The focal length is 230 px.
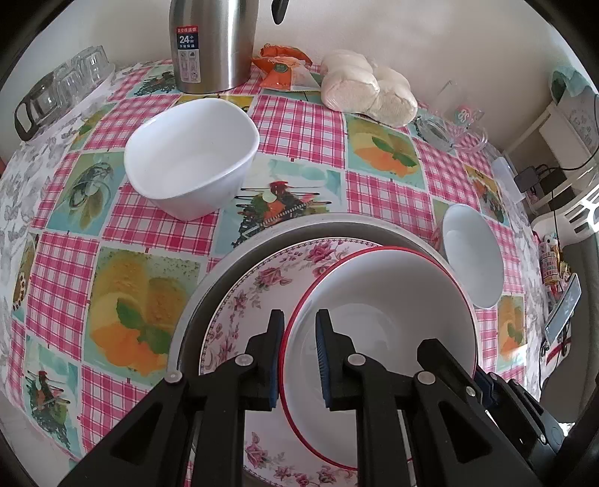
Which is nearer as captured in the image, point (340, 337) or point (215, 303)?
point (340, 337)

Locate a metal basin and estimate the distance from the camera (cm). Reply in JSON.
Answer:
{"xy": [337, 223], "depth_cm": 15.3}

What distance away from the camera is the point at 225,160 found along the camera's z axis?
215mm

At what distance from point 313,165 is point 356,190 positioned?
54 mm

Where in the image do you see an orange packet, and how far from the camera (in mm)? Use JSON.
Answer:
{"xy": [284, 71], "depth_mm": 244}

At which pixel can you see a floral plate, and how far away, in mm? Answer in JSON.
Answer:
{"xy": [262, 284], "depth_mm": 144}

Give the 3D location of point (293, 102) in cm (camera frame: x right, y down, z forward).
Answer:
(-0.7, -21.9, 27.2)

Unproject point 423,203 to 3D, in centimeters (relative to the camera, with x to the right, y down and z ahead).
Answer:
(16.0, -6.9, 25.7)

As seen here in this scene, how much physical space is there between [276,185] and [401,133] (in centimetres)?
23.6

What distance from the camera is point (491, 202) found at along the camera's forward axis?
306 millimetres

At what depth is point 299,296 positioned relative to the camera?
159 millimetres

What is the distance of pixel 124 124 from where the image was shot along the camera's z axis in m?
0.211

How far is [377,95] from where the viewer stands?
247 millimetres

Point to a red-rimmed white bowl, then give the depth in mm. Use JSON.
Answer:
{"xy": [381, 322], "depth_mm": 148}

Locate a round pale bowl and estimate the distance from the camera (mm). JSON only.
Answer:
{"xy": [473, 254], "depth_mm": 213}

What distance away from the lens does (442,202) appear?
0.872ft

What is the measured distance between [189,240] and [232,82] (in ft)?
0.839

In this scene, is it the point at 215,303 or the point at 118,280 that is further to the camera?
the point at 118,280

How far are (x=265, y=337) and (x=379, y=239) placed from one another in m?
0.108

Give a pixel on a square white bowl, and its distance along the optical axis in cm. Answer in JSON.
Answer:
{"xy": [191, 153], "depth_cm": 20.8}

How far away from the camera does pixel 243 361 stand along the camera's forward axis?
3.08 inches

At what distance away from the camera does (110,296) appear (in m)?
0.155

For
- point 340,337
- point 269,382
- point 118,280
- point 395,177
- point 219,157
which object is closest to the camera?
point 269,382
